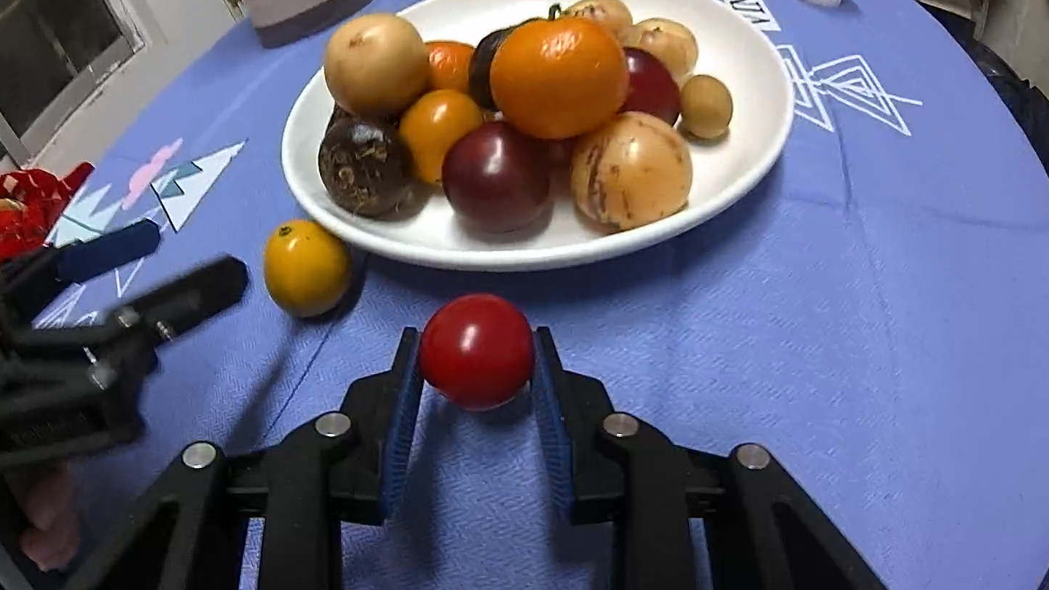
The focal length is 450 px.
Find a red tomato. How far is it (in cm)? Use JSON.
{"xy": [475, 354], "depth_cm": 10.6}
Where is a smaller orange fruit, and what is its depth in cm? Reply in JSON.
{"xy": [443, 116], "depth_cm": 17.1}
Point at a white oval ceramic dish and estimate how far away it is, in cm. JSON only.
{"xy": [735, 51], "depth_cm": 19.2}
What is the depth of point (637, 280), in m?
0.15
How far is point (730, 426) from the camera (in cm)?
11.0
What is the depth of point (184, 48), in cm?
114.3
